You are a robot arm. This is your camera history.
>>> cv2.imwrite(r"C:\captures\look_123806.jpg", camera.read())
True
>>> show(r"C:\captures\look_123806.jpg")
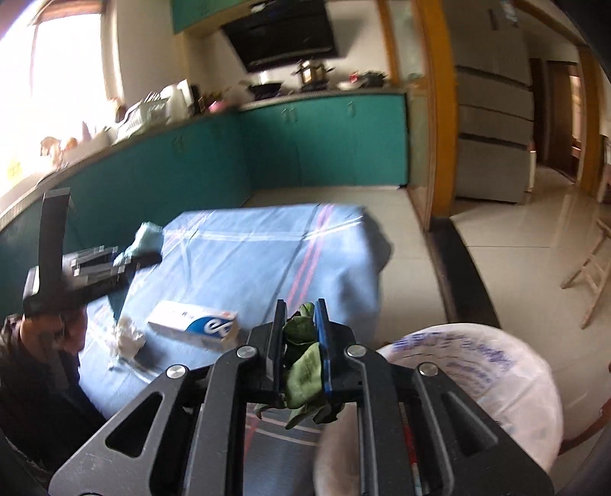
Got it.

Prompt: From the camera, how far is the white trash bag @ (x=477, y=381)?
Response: Approximately 0.223 metres

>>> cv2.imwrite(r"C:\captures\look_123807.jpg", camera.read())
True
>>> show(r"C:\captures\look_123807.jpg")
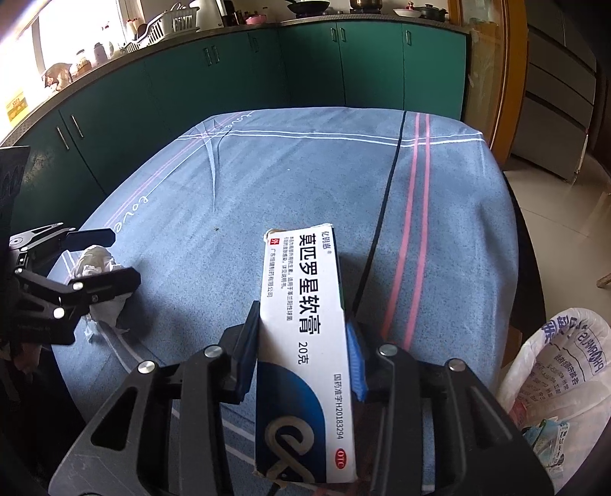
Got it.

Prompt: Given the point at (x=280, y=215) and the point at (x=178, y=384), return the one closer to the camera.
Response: The point at (x=178, y=384)

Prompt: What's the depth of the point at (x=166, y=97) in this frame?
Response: Approximately 0.678 metres

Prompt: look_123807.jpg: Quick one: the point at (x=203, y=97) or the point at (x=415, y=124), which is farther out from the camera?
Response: The point at (x=203, y=97)

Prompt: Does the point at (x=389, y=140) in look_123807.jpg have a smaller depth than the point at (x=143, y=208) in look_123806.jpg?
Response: Yes

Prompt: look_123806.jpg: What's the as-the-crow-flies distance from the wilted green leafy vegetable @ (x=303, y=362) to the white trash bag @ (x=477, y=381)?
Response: Approximately 0.316 metres

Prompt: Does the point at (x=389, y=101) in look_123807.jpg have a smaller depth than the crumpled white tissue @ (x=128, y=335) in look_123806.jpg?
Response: No

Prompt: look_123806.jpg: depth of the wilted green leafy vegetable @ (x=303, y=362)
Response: Approximately 0.090 metres

